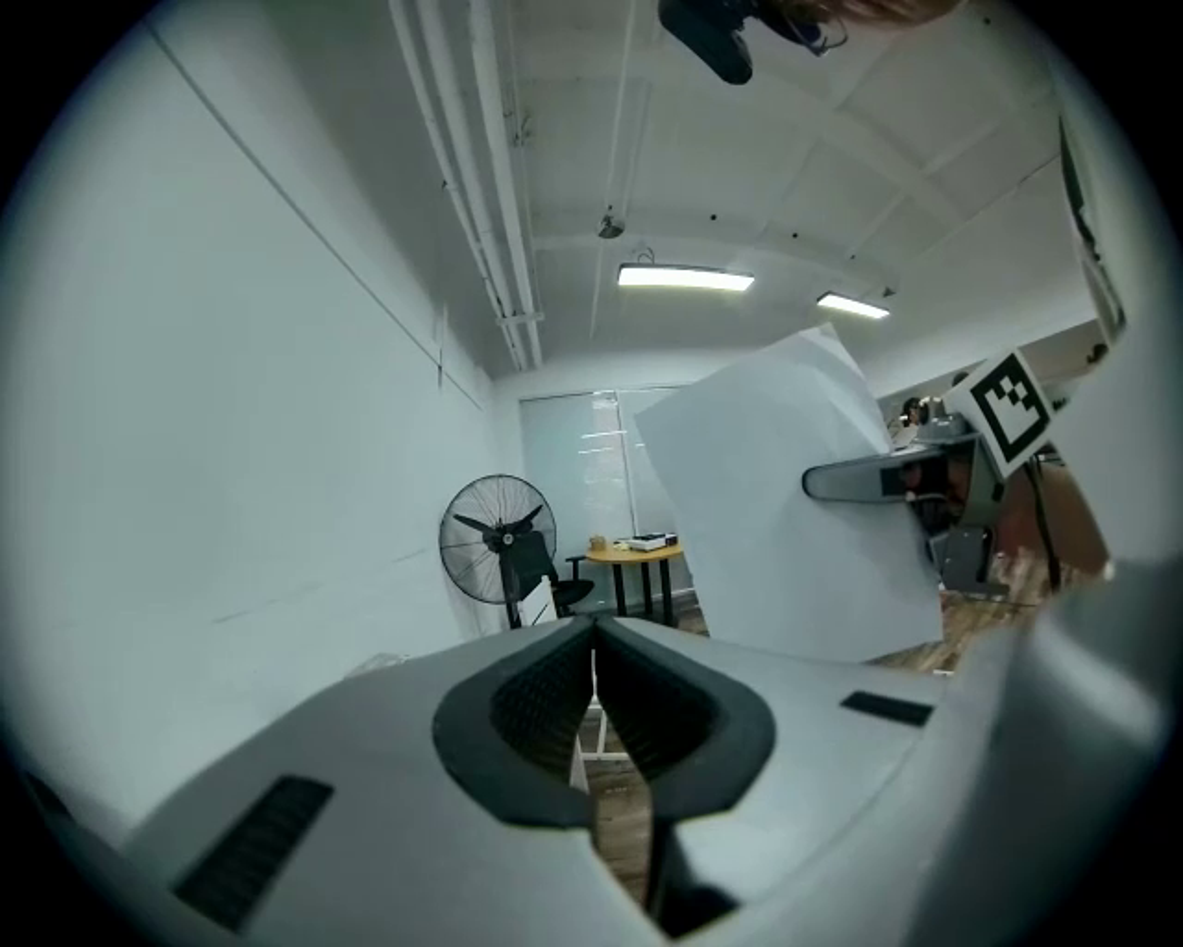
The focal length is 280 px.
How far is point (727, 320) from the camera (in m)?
3.218
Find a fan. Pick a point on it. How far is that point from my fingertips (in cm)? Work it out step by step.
Where the fingertips would meet: pixel (610, 604), depth ≈ 11.0 cm
Fan: pixel (500, 511), depth ≈ 169.8 cm
Ahead = object depth - fingertip depth = 169.8 - 11.0 = 158.8 cm
Right of the fingertips ≈ -58.3 cm
Down from the fingertips ≈ 16.7 cm
Total distance = √(ahead² + right² + down²) = √(158.8² + (-58.3)² + 16.7²) = 170.0 cm
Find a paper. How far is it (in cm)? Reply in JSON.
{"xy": [795, 574], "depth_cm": 19.3}
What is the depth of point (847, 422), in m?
0.181
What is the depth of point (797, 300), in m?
3.114
